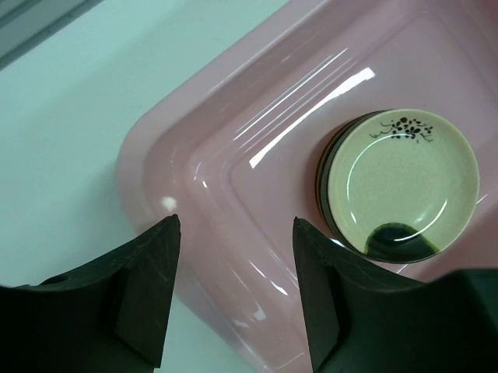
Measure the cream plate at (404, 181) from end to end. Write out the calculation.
Actual size ≈ 16.3 cm
Edge pixels: (316, 186), (478, 186)
Size in the image = 478 − 316 = 162 px
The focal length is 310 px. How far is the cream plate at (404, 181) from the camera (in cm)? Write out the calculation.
Distance from the camera = focal length × actual size / size in the image = 310 × 16.3 / 162 = 31.2 cm
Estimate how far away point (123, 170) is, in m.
0.169
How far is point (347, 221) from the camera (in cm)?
29.5
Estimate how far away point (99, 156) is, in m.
0.303
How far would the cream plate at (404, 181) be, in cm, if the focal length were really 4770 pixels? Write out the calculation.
Distance from the camera = focal length × actual size / size in the image = 4770 × 16.3 / 162 = 479.9 cm
